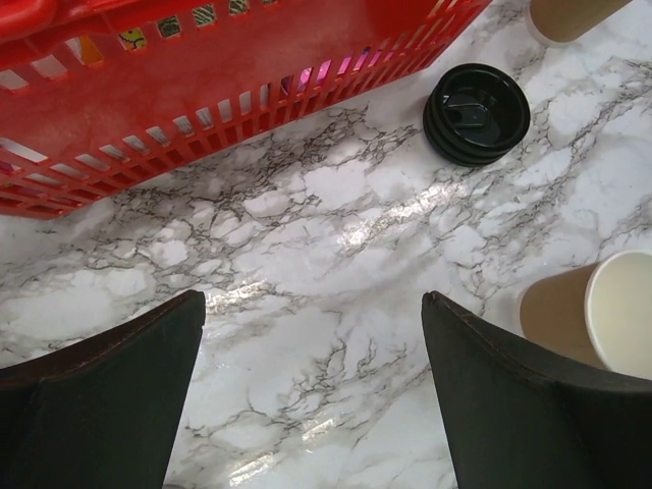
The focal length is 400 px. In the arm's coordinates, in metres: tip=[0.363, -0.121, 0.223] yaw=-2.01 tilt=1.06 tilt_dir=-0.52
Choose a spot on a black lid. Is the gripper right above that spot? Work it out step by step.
Black lid: pixel (476, 114)
Going straight down, the gripper lands at: (288, 312)
Gap right in the picture ≈ 0.169 m
Gap up in the picture ≈ 0.179 m
Picture right, in the arm's axes = (cos(yaw), sin(yaw)) = (cos(-2.01), sin(-2.01)) = (-0.425, -0.905)
Picture up, in the arm's axes = (-sin(yaw), cos(yaw)) = (0.905, -0.425)
Move = gap right · picture right + gap up · picture up = 0.169 · (-0.425, -0.905) + 0.179 · (0.905, -0.425) = (0.090, -0.229) m
Goal = tip + move = (0.363, -0.121) + (0.090, -0.229) = (0.453, -0.350) m
Length of the move = √(0.090² + (-0.229)²) = 0.246 m
Lined up (within 0.02 m)? 0.246 ≥ 0.02, so no
